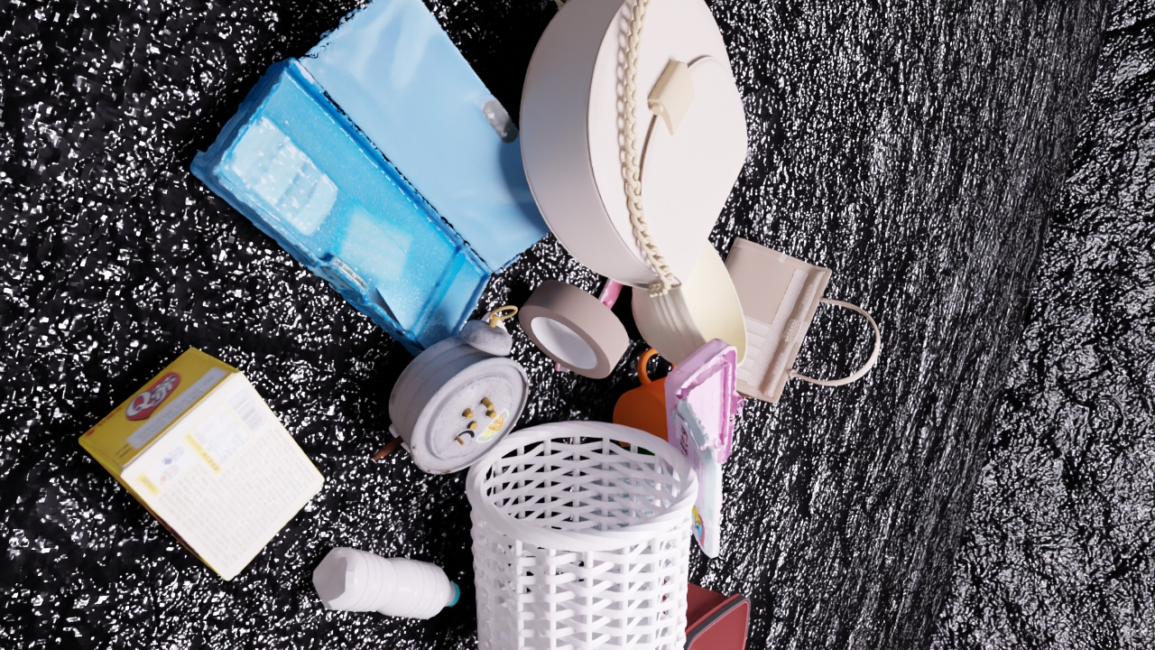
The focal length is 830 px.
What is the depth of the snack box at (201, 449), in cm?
49.6
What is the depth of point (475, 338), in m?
0.661
